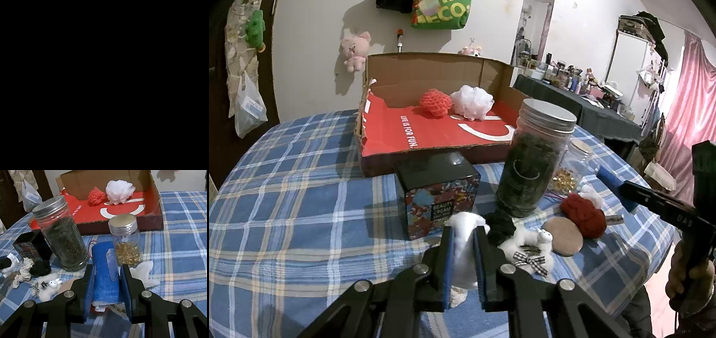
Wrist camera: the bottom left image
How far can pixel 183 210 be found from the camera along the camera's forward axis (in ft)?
0.960

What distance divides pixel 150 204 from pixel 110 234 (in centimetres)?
14.7

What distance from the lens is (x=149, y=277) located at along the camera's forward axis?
0.190 meters

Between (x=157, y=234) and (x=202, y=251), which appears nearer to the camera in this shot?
(x=202, y=251)

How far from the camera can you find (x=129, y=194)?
0.393 m

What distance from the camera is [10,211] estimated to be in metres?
0.999

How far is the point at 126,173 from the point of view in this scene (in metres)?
0.411

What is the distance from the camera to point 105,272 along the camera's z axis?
0.396 ft

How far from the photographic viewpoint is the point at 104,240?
283mm

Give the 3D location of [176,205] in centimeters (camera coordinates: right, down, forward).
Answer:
(20.6, -12.9, 31.8)

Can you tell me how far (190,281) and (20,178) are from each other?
58.47 inches

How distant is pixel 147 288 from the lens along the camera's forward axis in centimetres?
17.8

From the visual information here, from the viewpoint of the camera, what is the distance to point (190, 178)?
37.32 inches

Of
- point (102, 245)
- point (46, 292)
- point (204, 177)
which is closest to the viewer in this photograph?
point (102, 245)

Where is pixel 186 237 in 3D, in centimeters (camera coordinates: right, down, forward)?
(16.3, -2.7, 22.3)

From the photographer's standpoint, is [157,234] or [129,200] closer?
[157,234]

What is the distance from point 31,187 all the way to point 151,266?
4.379 feet

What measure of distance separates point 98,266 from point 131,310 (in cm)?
6.3

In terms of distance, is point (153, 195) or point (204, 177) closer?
point (153, 195)

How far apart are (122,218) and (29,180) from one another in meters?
1.412

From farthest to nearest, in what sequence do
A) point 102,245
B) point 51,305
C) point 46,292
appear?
1. point 46,292
2. point 102,245
3. point 51,305

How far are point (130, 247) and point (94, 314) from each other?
0.361 ft

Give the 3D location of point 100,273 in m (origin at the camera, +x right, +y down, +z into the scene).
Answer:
(-0.003, 0.017, 0.121)
